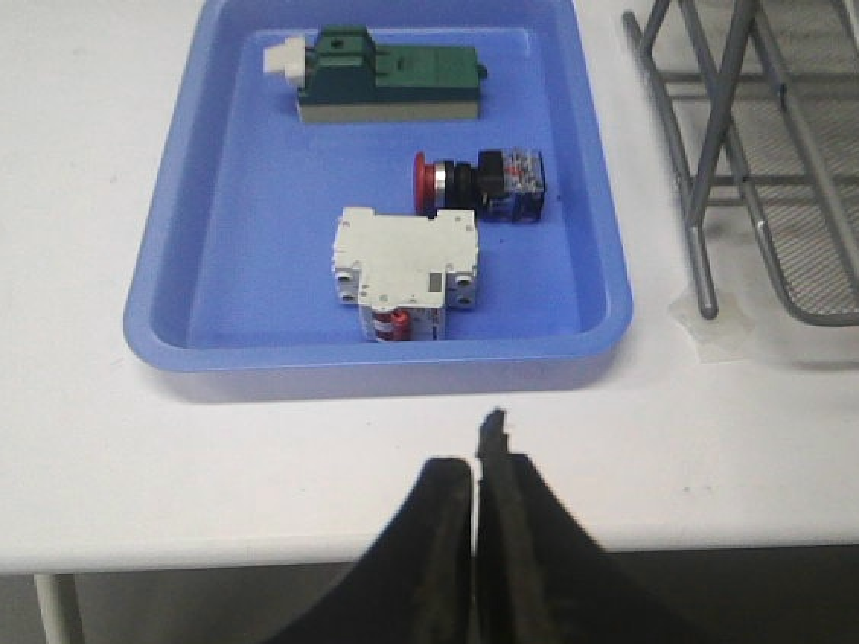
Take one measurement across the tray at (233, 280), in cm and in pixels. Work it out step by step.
Actual size ≈ 25.8 cm
Edge pixels: (157, 185), (608, 185)
Size in the image = 608 − 157 = 451 px
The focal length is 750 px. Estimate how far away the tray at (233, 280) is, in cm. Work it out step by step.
Distance from the camera = focal length × actual size ÷ size in the image = 750 × 25.8 ÷ 451 = 42.9 cm
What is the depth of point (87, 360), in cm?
40.3
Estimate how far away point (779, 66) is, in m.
0.339
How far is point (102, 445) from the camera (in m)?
0.376
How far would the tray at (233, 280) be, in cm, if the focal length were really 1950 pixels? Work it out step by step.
Distance from the camera = focal length × actual size ÷ size in the image = 1950 × 25.8 ÷ 451 = 111.6 cm
